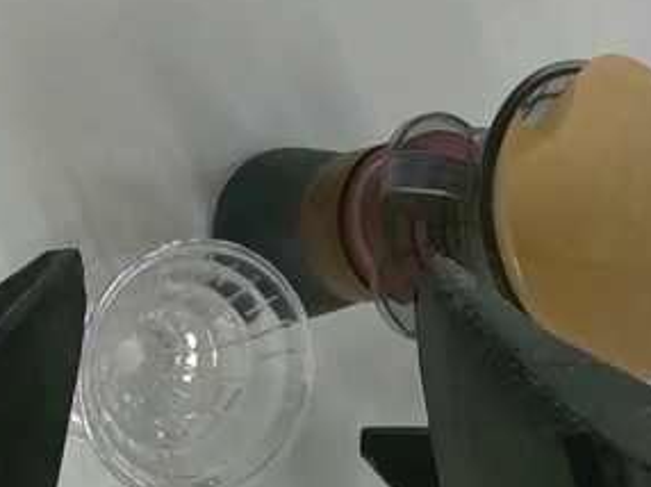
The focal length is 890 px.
camera-nearest of the point at x=340, y=78 and the coffee filter at x=615, y=212 - the coffee filter at x=615, y=212
range to the point at x=495, y=472 - 10.6 cm
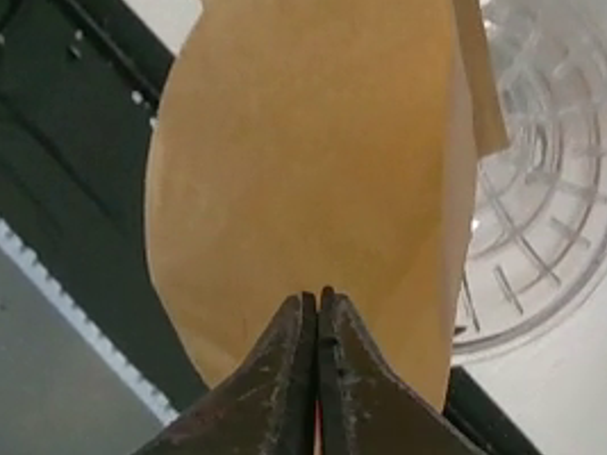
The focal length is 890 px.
camera-nearest of the dripper at x=551, y=171 and the filter at x=317, y=137 - the filter
range to the point at x=57, y=26 - 46.8 cm
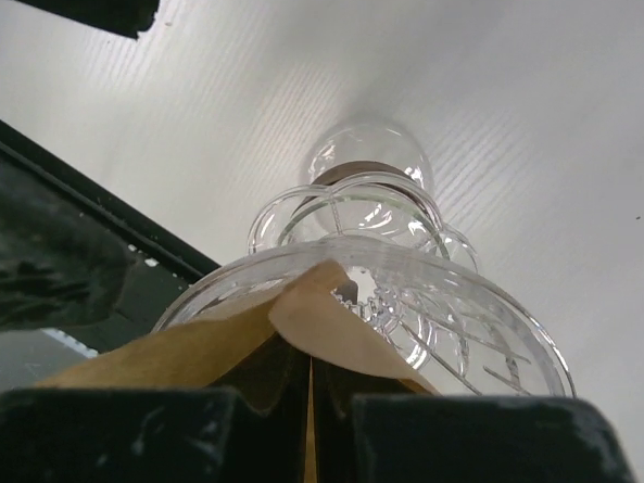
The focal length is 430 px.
camera-nearest of the point at x=227, y=429 and the point at x=346, y=46 - the point at x=227, y=429
range to the point at x=268, y=74 - 27.0 cm
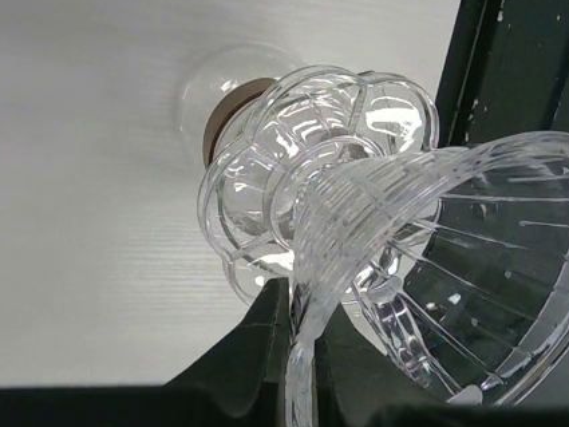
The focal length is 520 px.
camera-nearest of the point at x=500, y=74 and the point at x=47, y=90 - the point at x=47, y=90
range to the point at x=481, y=268 - 18.0 cm
